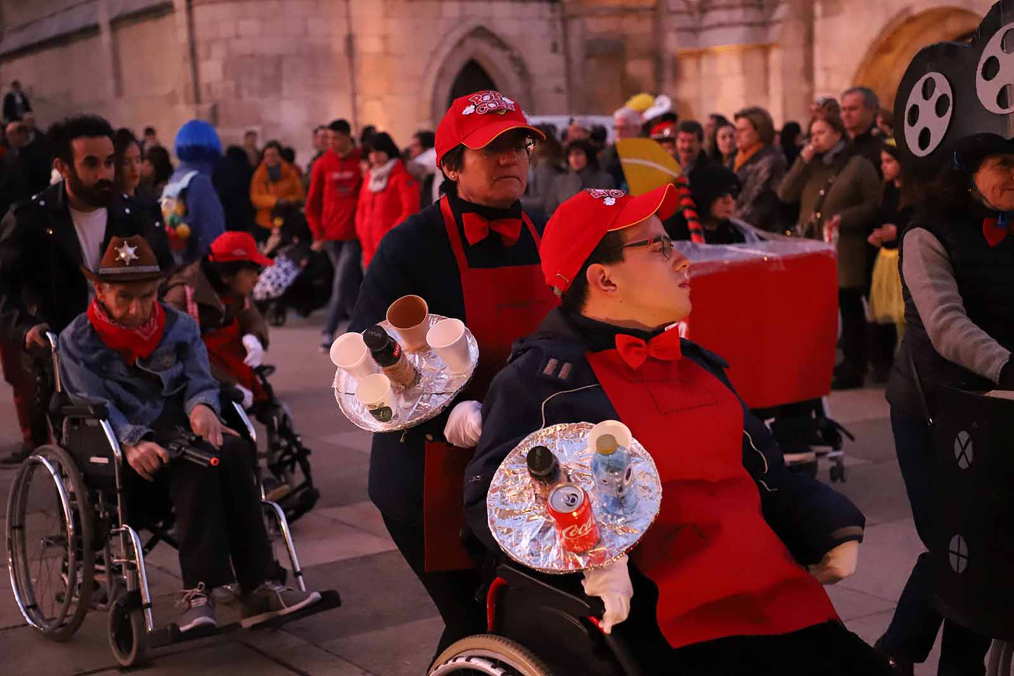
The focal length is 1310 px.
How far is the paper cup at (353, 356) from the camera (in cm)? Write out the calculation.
Edges: (340, 335), (362, 379)
Physical size ≈ 11.8 cm
Size in pixels = sqrt((362 - 340)^2 + (379 - 335)^2) = 49 px
Depth = focal length * physical size / size in pixels = 1310 * 11.8 / 49 = 315.5 cm
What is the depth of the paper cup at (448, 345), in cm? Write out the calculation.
Edges: (453, 318), (453, 373)
Physical size ≈ 13.4 cm
Size in pixels = 373 - 318 = 55 px
Depth = focal length * physical size / size in pixels = 1310 * 13.4 / 55 = 319.2 cm
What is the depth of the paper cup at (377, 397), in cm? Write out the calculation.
Edges: (379, 373), (379, 421)
Physical size ≈ 11.4 cm
Size in pixels = 421 - 373 = 48 px
Depth = focal length * physical size / size in pixels = 1310 * 11.4 / 48 = 311.1 cm
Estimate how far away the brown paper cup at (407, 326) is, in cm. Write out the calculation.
Edges: (409, 294), (409, 351)
Physical size ≈ 13.9 cm
Size in pixels = 351 - 294 = 57 px
Depth = focal length * physical size / size in pixels = 1310 * 13.9 / 57 = 319.5 cm
